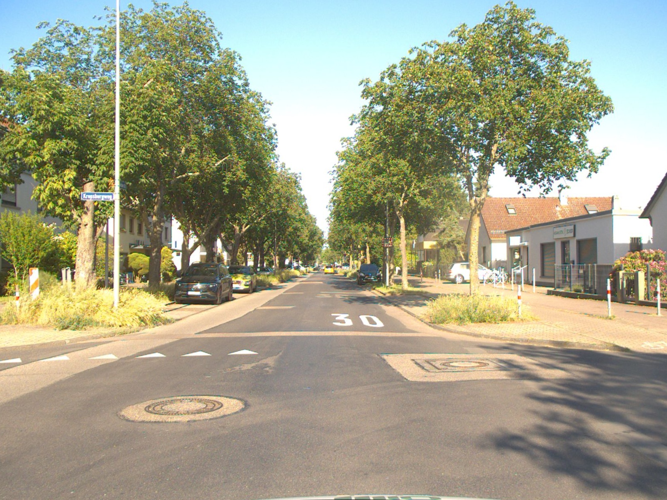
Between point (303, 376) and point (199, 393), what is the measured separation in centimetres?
166

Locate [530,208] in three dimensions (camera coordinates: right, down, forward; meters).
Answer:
(15.95, -3.16, 54.01)

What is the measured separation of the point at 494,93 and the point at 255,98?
51.6ft

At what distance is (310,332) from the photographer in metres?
15.2

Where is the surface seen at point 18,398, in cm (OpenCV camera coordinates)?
(-367, 165, 796)

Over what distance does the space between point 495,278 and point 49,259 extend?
2406 cm

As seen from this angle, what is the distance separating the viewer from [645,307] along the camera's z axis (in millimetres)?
19641

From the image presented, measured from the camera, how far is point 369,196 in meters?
38.3

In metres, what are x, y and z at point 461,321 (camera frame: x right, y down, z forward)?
(3.20, 1.70, 16.76)

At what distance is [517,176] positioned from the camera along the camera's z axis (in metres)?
20.2

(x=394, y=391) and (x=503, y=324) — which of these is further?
(x=503, y=324)

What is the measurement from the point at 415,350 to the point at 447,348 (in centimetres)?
64

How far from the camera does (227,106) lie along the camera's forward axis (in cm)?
3632

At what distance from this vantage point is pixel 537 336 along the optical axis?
1379 centimetres

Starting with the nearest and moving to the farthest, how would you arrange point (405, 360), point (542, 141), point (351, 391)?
point (351, 391) < point (405, 360) < point (542, 141)

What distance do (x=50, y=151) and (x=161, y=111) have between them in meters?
3.61

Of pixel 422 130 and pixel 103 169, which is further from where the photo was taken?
pixel 103 169

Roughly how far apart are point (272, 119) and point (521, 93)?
50.3 ft

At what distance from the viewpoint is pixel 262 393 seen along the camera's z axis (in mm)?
7733

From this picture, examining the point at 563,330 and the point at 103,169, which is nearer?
the point at 563,330

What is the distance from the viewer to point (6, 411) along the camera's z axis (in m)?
7.25

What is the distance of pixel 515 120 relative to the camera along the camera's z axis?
19431mm

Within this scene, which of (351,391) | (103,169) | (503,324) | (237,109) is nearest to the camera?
(351,391)
